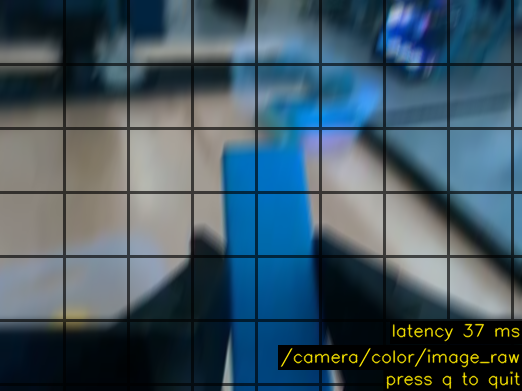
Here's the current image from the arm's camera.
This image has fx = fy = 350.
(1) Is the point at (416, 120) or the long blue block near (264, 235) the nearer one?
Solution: The long blue block near (264, 235).
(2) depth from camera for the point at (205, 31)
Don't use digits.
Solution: Three hundred one centimetres.
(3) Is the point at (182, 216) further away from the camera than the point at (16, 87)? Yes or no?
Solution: No.
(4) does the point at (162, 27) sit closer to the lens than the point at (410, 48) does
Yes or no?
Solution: Yes.
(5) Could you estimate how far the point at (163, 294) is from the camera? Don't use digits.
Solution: Seven centimetres.
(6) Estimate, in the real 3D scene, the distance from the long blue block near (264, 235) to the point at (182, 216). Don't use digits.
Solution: Twenty-eight centimetres.
